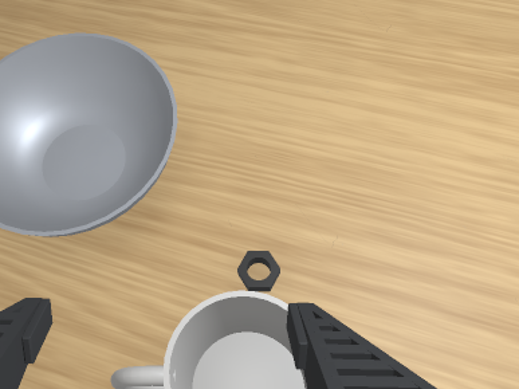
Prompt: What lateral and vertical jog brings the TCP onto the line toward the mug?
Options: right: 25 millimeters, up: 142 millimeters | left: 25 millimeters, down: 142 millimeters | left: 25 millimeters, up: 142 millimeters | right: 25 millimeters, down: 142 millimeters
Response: right: 25 millimeters, down: 142 millimeters

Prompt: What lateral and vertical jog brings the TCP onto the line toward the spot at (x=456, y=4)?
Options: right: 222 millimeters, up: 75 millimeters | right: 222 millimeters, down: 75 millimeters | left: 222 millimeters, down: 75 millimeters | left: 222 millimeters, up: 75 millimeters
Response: right: 222 millimeters, up: 75 millimeters

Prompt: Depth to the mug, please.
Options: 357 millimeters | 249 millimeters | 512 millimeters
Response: 357 millimeters

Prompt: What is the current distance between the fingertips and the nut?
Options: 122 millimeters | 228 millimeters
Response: 228 millimeters

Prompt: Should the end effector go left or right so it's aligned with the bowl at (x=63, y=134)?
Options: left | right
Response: left

